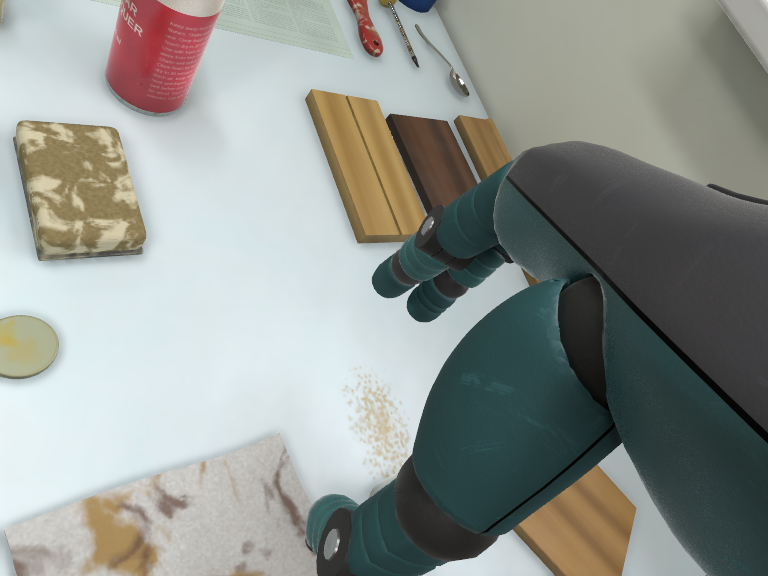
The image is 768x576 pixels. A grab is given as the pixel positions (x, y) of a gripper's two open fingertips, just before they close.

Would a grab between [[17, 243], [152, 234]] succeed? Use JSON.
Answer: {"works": true}

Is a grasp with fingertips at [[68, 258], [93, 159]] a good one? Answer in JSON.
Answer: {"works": false, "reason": "finger_hits_object"}

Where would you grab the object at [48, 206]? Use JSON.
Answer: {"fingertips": [[6, 195], [142, 194]]}

